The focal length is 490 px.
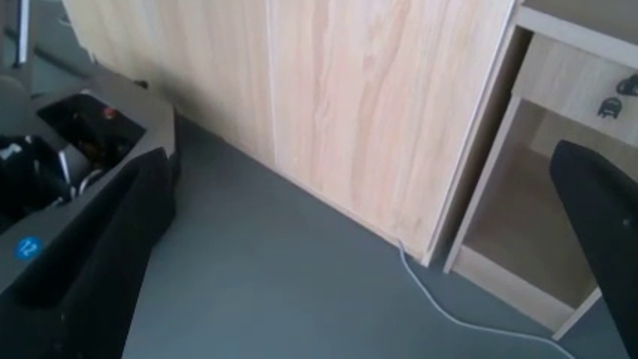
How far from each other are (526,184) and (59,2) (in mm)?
1547

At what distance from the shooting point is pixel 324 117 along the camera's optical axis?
989 mm

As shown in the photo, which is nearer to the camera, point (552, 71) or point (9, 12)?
point (552, 71)

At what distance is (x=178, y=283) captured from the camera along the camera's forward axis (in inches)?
42.82

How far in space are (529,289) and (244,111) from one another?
71.8 centimetres

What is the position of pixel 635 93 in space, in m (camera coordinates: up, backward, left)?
(0.108, -0.625, -0.399)

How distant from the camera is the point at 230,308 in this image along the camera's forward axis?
1.05m

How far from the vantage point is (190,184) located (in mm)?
1245

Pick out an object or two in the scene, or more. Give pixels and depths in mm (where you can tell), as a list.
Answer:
- wooden cupboard doors [357, 39]: 820 mm
- white cable [471, 326]

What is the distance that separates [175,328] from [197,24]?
635 millimetres

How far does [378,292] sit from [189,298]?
1.349ft

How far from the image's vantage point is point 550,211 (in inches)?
42.80

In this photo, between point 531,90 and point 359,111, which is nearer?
point 531,90

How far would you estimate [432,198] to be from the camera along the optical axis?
94.8 centimetres

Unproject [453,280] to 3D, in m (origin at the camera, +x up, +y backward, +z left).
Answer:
(-0.225, -1.110, -0.304)

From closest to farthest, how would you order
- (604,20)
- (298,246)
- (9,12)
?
(604,20)
(9,12)
(298,246)

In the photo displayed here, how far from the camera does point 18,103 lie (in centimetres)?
84.0

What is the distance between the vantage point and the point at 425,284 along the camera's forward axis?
1.10 m
